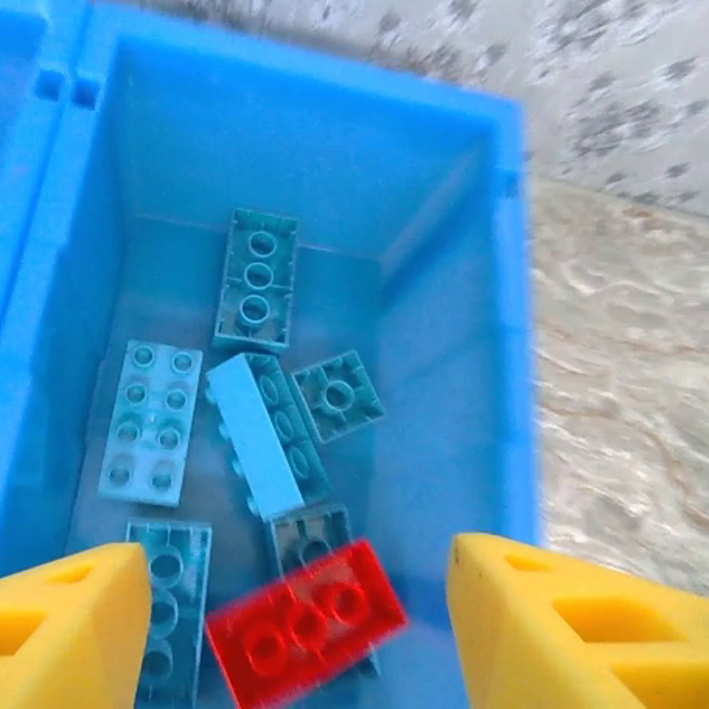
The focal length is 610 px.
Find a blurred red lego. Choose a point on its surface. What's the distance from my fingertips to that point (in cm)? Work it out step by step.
Where the fingertips would meet: at (298, 566), depth ~ 9.3 cm
Blurred red lego: at (308, 624), depth ~ 21.1 cm
Forward = object depth - fingertip depth = 21.1 - 9.3 = 11.8 cm
Right of the fingertips ~ 0.5 cm
Down from the fingertips ~ 6.5 cm
Straight-line distance = sqrt(forward**2 + right**2 + down**2) = sqrt(11.8**2 + 0.5**2 + 6.5**2) = 13.5 cm
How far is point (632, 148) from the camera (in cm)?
35.1
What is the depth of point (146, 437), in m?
0.24
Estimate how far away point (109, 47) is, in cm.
18.9
